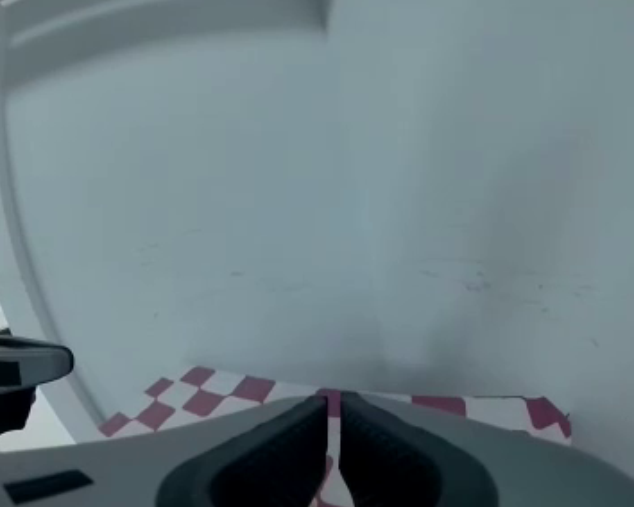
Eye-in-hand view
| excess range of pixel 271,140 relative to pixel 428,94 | 11in |
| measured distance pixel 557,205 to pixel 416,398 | 14in |
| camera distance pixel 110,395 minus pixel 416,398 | 9in |
